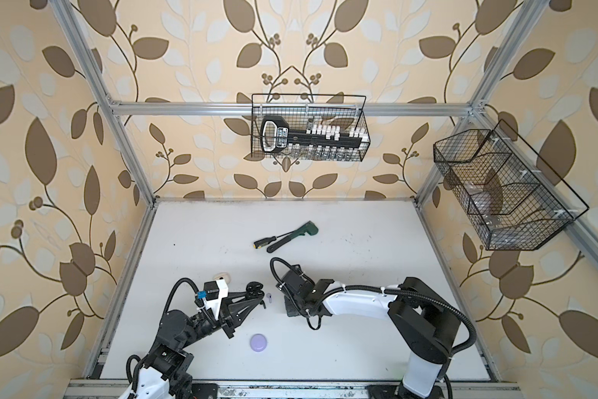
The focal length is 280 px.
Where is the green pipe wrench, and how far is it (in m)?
(310, 228), 1.109 m
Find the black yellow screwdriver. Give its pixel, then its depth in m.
(259, 243), 1.052 m
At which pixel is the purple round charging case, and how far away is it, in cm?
(258, 341), 84.7 cm
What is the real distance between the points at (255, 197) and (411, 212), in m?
0.668
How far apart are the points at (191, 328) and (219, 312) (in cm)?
6.6
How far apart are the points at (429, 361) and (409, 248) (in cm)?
64.4
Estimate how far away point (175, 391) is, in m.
0.633
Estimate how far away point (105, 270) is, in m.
0.951
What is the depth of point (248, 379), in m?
0.790
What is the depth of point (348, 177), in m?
1.172
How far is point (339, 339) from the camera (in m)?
0.845
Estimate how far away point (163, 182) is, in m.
1.201
